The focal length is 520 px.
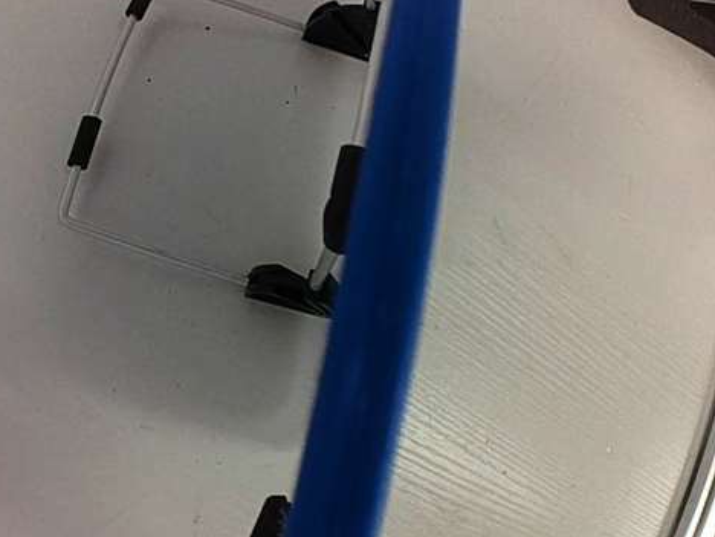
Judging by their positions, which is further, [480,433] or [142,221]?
[480,433]

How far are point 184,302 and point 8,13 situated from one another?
0.215 metres

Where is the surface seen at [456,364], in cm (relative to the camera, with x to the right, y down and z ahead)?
(5.3, 5.2, 27.4)

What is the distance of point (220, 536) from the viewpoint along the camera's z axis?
8.65 inches

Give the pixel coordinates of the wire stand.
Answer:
(144, 120)

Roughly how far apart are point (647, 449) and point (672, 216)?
17.7cm

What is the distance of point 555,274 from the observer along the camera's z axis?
0.307m

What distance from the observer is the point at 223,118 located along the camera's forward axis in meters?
0.266

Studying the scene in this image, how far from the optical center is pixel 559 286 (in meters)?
0.306

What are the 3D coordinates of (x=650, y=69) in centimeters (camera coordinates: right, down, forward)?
(26.7, -17.4, 39.5)

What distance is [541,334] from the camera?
295 millimetres

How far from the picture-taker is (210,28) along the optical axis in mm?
276

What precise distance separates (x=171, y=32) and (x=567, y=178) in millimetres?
268

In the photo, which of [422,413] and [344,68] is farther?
[344,68]

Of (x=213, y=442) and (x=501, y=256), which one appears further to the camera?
(x=501, y=256)

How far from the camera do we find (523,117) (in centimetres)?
32.9

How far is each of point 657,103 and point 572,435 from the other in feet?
0.954

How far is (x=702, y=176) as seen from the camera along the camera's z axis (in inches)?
15.07
